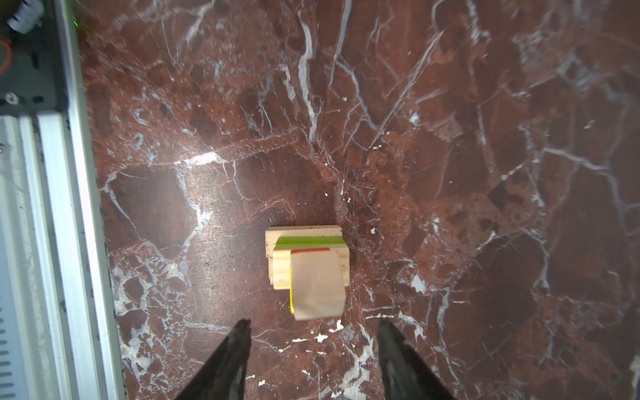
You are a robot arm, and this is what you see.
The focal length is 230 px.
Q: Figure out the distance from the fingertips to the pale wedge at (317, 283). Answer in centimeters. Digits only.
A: 3.7
